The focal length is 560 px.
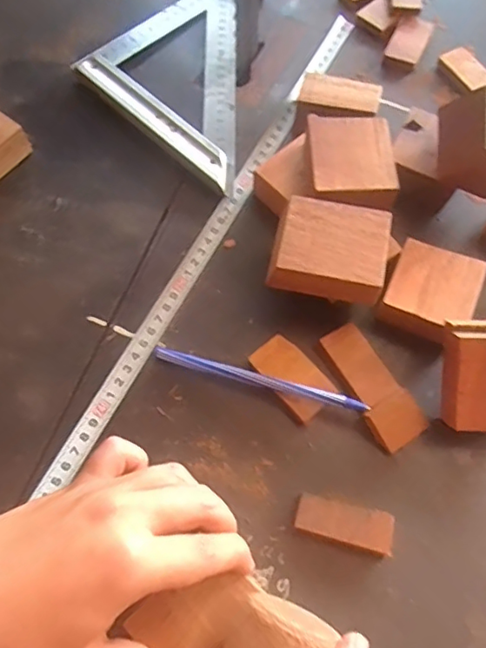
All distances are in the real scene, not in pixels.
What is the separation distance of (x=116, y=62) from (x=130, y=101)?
0.06 meters

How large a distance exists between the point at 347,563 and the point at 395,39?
418mm

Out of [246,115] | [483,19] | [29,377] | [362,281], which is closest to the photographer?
[362,281]

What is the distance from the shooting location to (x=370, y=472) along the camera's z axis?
1.133ft

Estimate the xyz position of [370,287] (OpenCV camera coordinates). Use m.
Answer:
(0.076, -0.022, 0.337)

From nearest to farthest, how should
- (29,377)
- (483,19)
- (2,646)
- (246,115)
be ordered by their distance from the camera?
(2,646), (29,377), (246,115), (483,19)

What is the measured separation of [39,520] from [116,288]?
177 millimetres

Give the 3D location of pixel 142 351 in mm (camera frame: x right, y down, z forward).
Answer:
(-67, 18, 377)

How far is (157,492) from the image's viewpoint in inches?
11.01

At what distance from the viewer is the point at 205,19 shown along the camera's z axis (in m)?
0.50

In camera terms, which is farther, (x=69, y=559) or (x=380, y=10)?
(x=380, y=10)

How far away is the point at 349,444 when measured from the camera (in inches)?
13.86

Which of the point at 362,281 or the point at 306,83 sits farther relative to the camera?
the point at 306,83

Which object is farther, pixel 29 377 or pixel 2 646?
pixel 29 377

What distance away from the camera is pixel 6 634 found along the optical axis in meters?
0.23

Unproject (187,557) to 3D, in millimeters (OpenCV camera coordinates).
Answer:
(-26, 109, 266)

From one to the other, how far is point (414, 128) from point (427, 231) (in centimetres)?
7.7

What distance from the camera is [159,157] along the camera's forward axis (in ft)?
1.41

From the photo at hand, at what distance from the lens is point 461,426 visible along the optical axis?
330mm

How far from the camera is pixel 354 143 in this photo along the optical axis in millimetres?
376

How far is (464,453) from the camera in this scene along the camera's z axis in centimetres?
35.0

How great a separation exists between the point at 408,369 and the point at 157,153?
0.802 ft

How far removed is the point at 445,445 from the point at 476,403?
0.04 meters
